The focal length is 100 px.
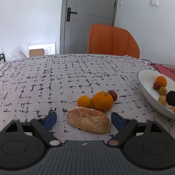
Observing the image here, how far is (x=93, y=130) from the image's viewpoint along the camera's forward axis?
140 mm

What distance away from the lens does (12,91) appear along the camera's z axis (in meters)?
0.19

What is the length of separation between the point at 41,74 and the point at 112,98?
199 mm

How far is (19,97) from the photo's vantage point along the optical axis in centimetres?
17.4

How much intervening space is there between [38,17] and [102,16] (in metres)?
1.00

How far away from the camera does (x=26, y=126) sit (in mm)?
77

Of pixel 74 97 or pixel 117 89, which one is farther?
pixel 117 89

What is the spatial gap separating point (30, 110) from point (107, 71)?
242mm

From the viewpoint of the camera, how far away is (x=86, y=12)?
4.031 feet

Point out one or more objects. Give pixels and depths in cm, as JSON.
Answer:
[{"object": "patterned tablecloth", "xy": [45, 80], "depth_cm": 23.3}]

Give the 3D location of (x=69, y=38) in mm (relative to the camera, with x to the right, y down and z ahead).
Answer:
(-284, -782, 1422)

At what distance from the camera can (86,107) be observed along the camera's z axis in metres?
0.16

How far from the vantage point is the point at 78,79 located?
0.25m

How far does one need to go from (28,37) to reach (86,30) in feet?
3.04

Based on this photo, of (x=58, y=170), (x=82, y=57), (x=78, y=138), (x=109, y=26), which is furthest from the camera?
(x=109, y=26)

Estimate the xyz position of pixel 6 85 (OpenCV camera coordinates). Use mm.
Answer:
(-215, -8, 201)

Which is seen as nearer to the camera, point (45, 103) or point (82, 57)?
point (45, 103)

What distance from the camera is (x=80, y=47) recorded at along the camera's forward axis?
1.56m
